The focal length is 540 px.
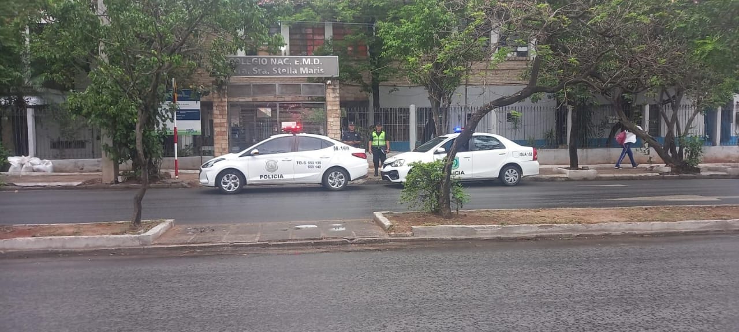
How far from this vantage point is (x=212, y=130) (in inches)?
905

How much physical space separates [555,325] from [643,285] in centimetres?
178

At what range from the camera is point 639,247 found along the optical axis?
25.2 ft

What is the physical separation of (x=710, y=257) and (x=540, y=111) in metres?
16.1

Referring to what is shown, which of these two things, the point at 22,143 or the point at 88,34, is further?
the point at 22,143

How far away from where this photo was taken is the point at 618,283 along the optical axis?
19.3 ft

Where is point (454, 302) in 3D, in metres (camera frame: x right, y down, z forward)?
(0.83, 1.33, 5.26)

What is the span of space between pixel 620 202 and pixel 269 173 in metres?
8.22

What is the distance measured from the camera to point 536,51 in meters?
8.84

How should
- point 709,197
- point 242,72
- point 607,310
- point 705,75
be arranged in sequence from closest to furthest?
point 607,310 < point 709,197 < point 705,75 < point 242,72

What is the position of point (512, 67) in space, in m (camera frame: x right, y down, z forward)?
(6.68, -4.58, 25.08)

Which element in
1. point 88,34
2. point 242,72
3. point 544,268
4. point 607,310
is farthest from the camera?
point 242,72

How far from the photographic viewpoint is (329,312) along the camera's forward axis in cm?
503

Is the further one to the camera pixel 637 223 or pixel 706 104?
pixel 706 104

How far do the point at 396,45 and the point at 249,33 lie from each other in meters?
9.32

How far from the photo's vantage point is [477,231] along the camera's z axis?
8.23 metres

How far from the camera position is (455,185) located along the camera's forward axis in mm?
9000

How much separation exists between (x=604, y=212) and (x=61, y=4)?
9633 millimetres

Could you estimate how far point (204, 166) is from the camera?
1358 centimetres

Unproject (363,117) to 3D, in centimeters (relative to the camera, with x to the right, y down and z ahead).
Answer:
(-25, -199, 2194)

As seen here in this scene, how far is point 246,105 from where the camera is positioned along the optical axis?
20.6m

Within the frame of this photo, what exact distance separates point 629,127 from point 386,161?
6.18 metres
